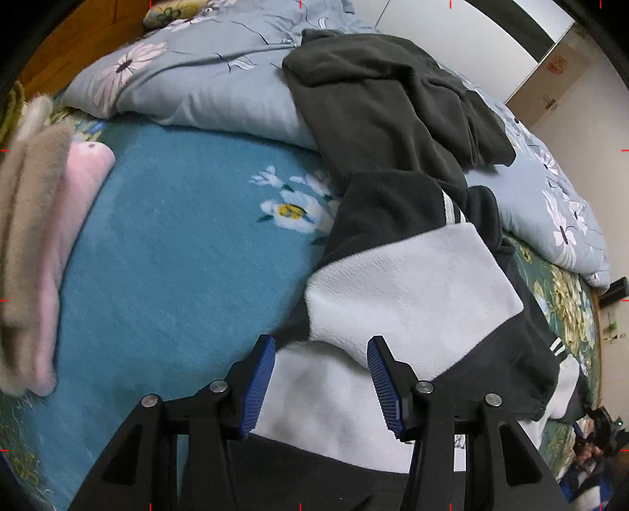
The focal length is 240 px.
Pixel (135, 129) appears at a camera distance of 9.6in.
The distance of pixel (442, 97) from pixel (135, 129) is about 18.5in.
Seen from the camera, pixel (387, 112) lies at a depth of 10.1in.
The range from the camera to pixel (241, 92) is 10.3in.
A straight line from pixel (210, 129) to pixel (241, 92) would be 2.8in long.
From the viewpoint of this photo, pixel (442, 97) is 9.7in away.
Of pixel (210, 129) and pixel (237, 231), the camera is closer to pixel (237, 231).
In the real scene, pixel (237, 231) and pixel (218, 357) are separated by 4.9in, point to point.
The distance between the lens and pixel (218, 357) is 7.2in.
